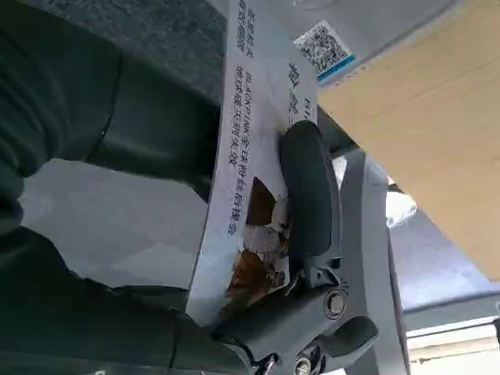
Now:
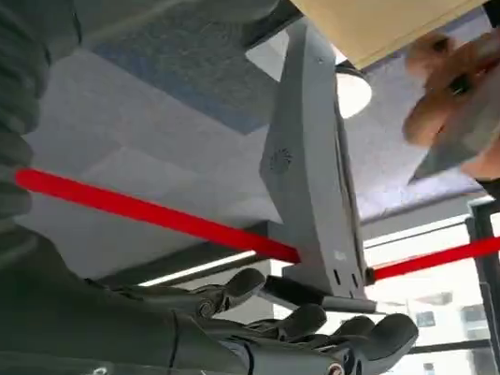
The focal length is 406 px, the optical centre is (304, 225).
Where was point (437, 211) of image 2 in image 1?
[465, 310]
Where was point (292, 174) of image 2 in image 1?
[351, 307]
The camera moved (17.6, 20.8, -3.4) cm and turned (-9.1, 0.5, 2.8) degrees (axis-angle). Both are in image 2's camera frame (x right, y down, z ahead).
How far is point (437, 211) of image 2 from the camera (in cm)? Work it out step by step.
In image 1: (465, 310)
Lens distortion: small
Without the rotation = (465, 310) rotated by (9.1, -0.5, -2.8) degrees = (460, 237)
Parallax in y = 237 − 211 = 26 px
Pixels from centre = 237 − 225 = 12 px
Depth = (focal length × move down − pixels from centre × move ahead) ÷ parallax = (406 × 20.8 − 12 × (-3.4)) ÷ 26 = (8444.8 − (-40.8)) ÷ 26 = 8485.6 ÷ 26 = 326.4 cm
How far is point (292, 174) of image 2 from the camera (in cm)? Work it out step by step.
In image 1: (351, 307)
Lens distortion: small
Without the rotation = (351, 307) rotated by (9.1, -0.5, -2.8) degrees = (349, 239)
Parallax in y = 239 − 174 = 65 px
Pixels from centre = 239 − 225 = 14 px
Depth = (focal length × move down − pixels from centre × move ahead) ÷ parallax = (406 × 20.8 − 14 × (-3.4)) ÷ 65 = (8444.8 − (-47.6)) ÷ 65 = 8492.4 ÷ 65 = 130.7 cm
